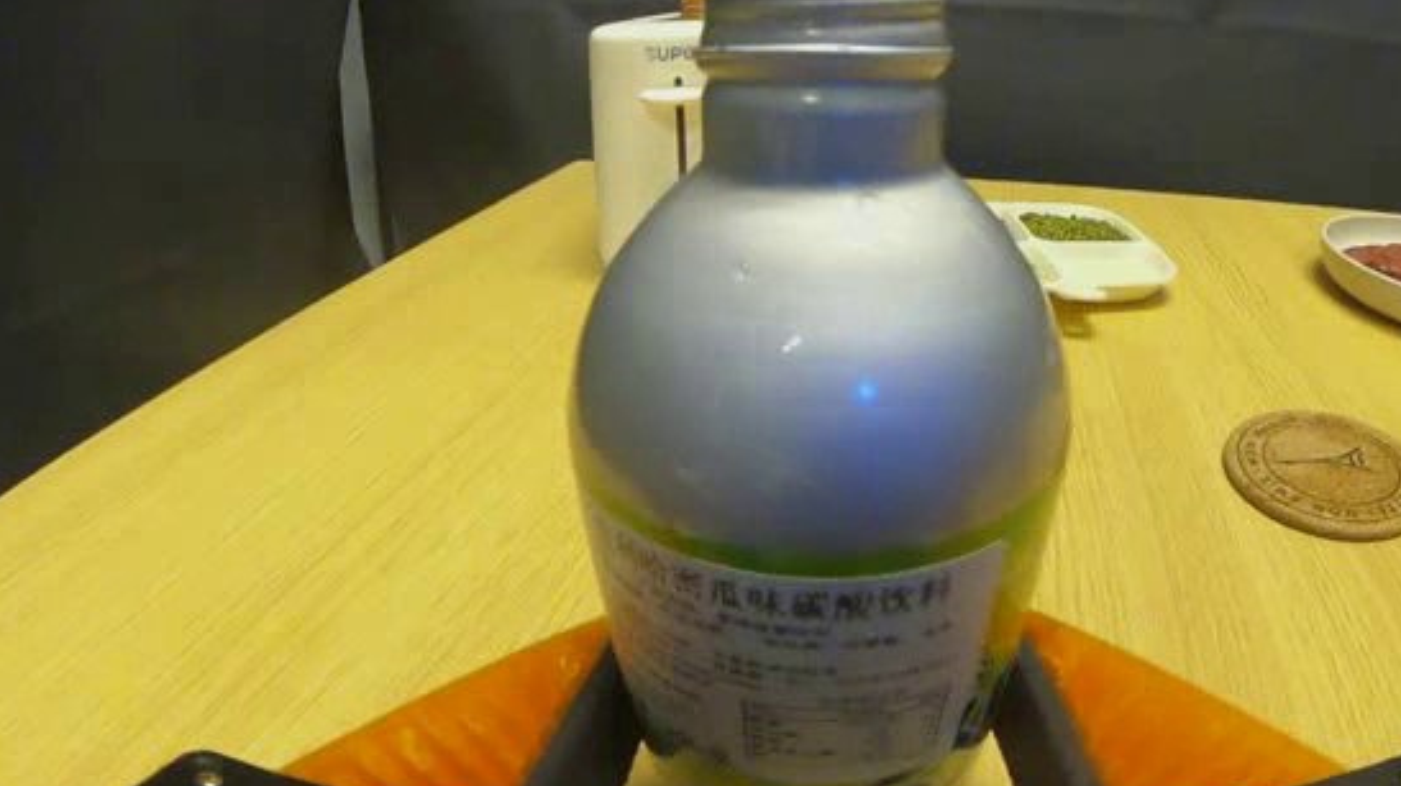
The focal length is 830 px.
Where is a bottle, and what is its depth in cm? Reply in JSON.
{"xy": [826, 387], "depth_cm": 8.0}
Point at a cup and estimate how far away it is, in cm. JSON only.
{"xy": [644, 49], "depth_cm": 41.6}
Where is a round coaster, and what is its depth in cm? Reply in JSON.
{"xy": [1325, 472], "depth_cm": 27.7}
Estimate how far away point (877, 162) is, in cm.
8.8
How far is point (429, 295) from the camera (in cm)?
43.6
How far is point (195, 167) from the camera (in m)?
0.598
